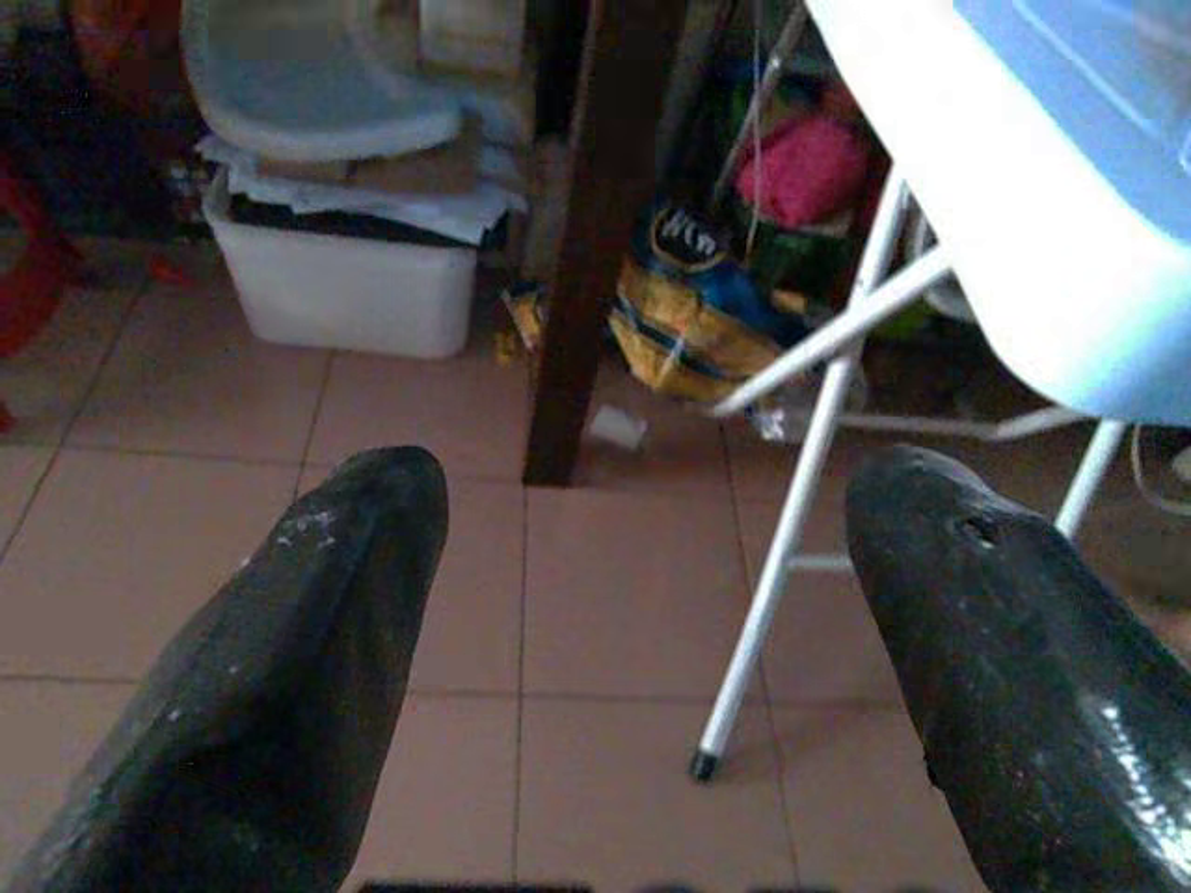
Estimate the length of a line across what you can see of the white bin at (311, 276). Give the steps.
True size ≈ 29.9 cm
Edge pixels: (222, 248), (467, 325)
Apparent size = sqrt((467 - 222)^2 + (325 - 248)^2) = 257 px
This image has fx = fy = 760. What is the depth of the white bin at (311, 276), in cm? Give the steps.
Depth = focal length * true size / apparent size = 760 * 29.9 / 257 = 88.4 cm
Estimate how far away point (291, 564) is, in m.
0.067
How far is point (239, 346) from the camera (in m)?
0.999
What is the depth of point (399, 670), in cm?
8.2
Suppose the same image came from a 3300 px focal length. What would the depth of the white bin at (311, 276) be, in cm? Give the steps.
Depth = focal length * true size / apparent size = 3300 * 29.9 / 257 = 383.9 cm
